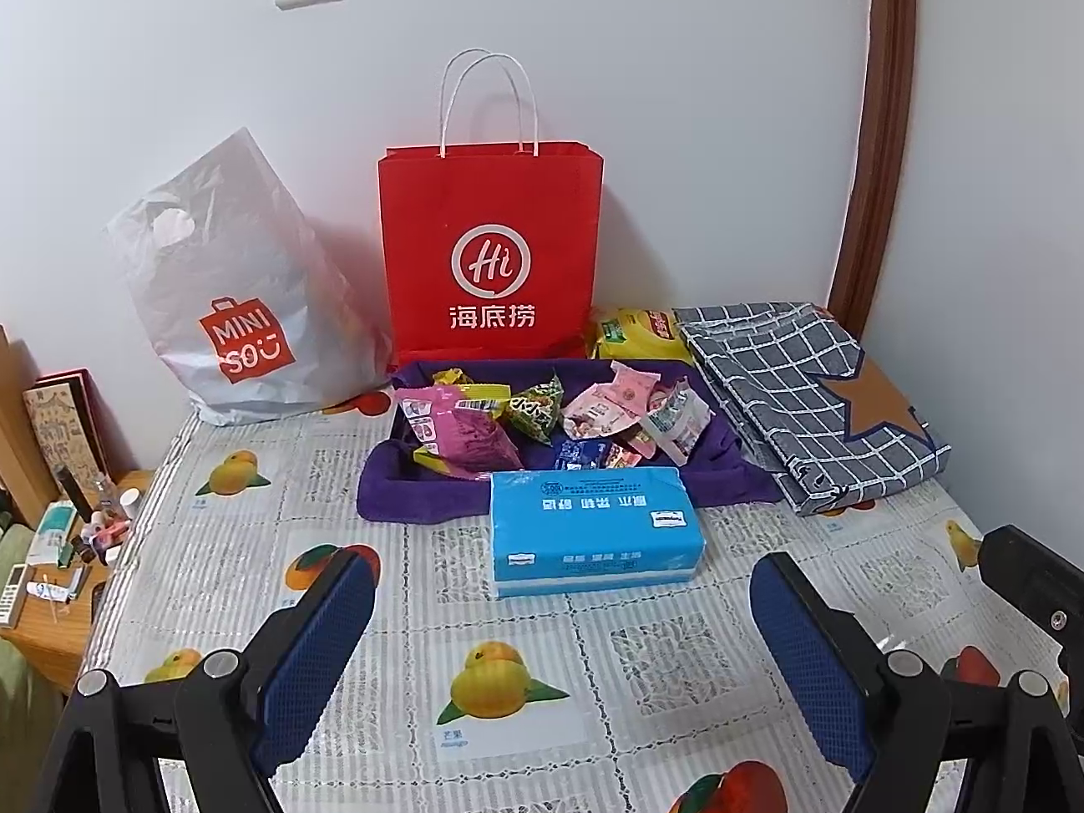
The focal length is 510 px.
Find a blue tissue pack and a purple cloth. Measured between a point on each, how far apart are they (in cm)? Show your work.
Blue tissue pack: pixel (569, 531), depth ~ 35.9 cm
Purple cloth: pixel (397, 490), depth ~ 41.5 cm
Gap across the image ~ 14.5 cm
Depth gap = 41.5 - 35.9 = 5.6 cm
Total distance = sqrt(gap across the image**2 + depth gap**2) = sqrt(14.5**2 + 5.6**2) = 15.5 cm
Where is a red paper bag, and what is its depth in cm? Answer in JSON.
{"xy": [489, 234], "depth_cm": 50.9}
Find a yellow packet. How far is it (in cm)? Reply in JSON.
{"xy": [629, 332], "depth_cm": 64.8}
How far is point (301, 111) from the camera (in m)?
0.479
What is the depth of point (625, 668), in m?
0.330
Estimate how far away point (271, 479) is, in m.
0.454
